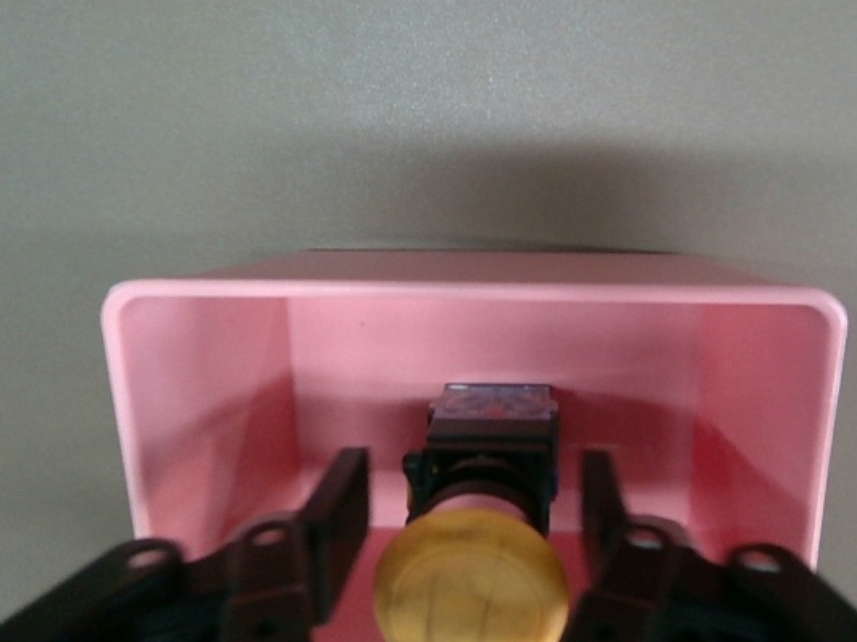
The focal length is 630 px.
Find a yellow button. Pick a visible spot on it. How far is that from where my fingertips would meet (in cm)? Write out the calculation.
Where the fingertips would meet: at (479, 484), depth ≈ 16.4 cm
Yellow button: at (464, 576), depth ≈ 11.4 cm
Ahead = object depth - fingertip depth = 11.4 - 16.4 = -5.0 cm
Right of the fingertips ≈ 0.0 cm
Down from the fingertips ≈ -0.1 cm
Straight-line distance = √(ahead² + right² + down²) = √((-5.0)² + 0.0² + (-0.1)²) = 5.0 cm
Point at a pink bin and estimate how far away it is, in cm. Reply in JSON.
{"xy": [689, 366], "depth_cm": 19.3}
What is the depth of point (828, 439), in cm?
12.7
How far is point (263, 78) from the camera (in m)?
0.18
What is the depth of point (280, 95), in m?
0.18
